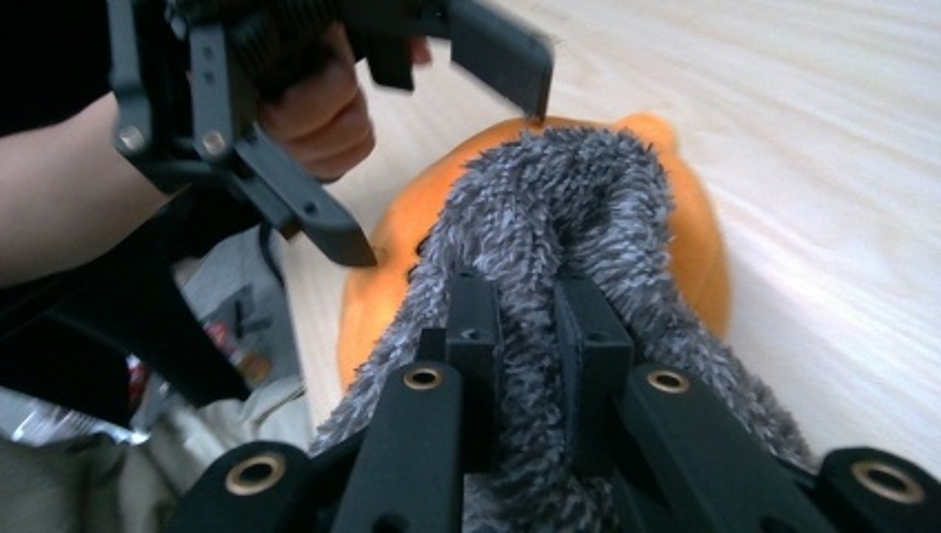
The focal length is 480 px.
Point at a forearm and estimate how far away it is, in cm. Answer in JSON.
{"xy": [76, 196], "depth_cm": 27.2}
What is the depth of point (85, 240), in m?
0.294
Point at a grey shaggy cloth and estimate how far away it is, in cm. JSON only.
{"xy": [560, 200], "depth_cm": 11.5}
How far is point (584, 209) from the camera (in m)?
0.116
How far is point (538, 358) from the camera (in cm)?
8.6
